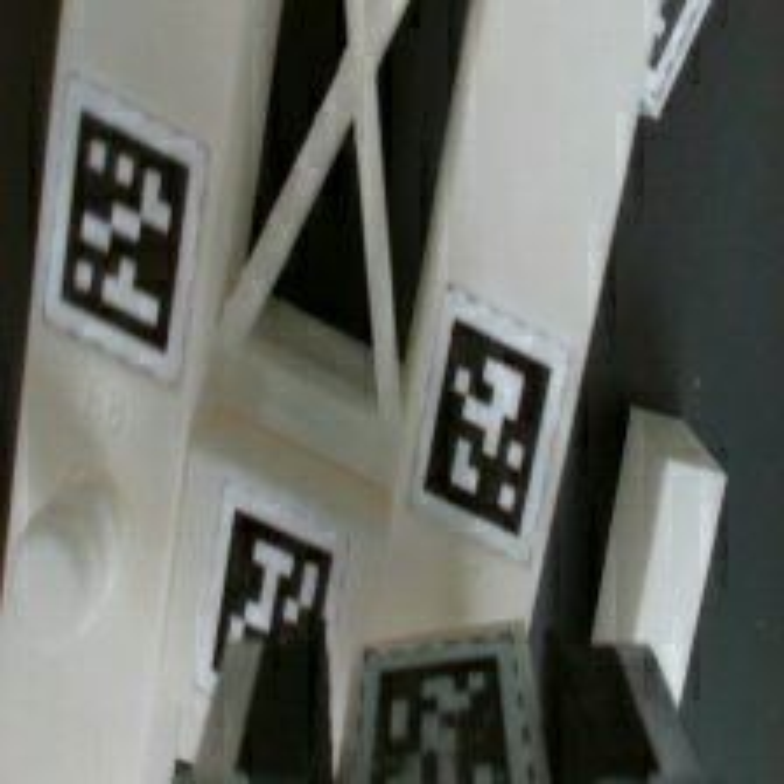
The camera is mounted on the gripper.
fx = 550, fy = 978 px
[request] If the block located at (670, 491) tows the square tag located at (127, 201) behind it, which way is the pair heading in the image, left or right?
[reply] Right
[request] Cutting away the image from the bottom up, is the block located at (670, 491) gone before the square tag located at (127, 201)?
[reply] Yes
[request] If you cut the picture in two and binned the half without the square tag located at (127, 201), which half, left or right, did you bin?
[reply] Right
